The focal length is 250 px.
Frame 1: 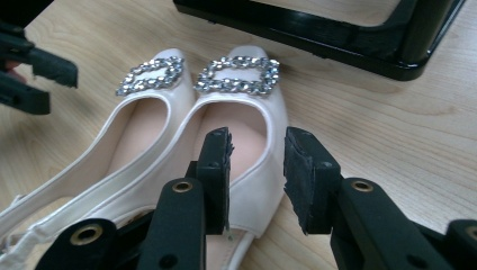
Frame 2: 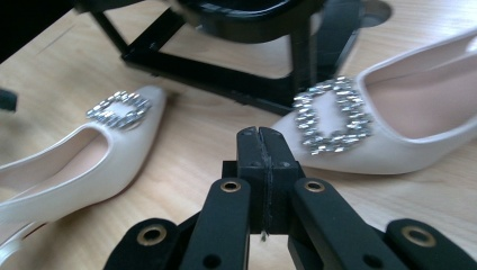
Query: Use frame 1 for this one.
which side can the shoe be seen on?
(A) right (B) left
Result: (B) left
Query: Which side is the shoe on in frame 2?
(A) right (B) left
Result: (A) right
